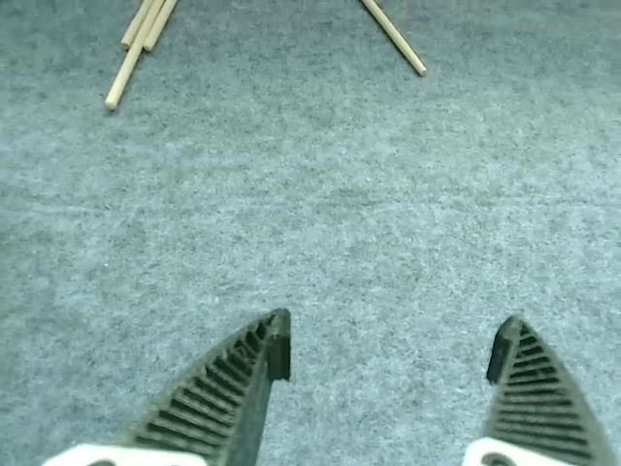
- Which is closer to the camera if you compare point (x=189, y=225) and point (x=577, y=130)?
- point (x=189, y=225)
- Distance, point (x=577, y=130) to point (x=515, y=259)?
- 4.0 in
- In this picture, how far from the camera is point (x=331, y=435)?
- 6.7 in
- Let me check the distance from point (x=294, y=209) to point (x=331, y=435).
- 4.0 in
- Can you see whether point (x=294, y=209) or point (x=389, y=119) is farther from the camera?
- point (x=389, y=119)
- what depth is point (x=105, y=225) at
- 7.9 in
